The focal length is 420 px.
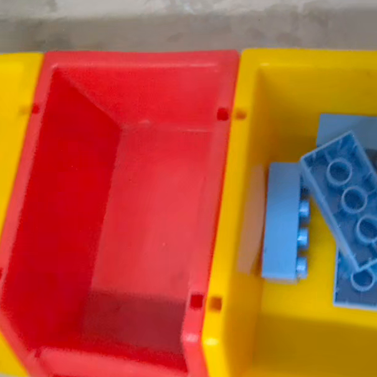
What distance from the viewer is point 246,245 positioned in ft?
0.681

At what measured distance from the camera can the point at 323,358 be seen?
0.767 ft

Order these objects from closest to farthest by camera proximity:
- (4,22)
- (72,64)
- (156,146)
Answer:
(72,64)
(156,146)
(4,22)

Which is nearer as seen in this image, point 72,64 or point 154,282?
point 72,64

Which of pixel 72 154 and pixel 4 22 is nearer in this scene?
pixel 72 154

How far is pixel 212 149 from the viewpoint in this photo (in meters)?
0.213

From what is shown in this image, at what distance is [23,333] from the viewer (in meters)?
0.245

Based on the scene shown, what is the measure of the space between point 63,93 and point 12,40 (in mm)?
161

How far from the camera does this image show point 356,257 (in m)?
0.207

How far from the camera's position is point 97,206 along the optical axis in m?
0.303

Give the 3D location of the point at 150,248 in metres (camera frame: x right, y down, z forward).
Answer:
(-0.024, 0.039, 0.293)

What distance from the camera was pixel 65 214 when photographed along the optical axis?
0.273 meters

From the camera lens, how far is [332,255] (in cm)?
24.8

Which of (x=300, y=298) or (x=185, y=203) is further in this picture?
(x=185, y=203)

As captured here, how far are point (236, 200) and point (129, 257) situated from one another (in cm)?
12.2

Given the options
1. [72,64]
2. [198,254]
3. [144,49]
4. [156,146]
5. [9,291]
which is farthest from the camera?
[144,49]

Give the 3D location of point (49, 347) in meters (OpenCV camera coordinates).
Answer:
(-0.079, 0.088, 0.256)

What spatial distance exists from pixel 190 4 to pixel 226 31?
4.0 cm

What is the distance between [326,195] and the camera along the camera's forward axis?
219 millimetres

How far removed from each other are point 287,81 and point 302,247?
3.41 inches

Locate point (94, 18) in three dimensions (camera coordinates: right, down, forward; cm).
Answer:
(-7.2, -12.8, 37.2)

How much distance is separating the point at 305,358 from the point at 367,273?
6.2 centimetres

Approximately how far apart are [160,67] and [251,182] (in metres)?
0.079
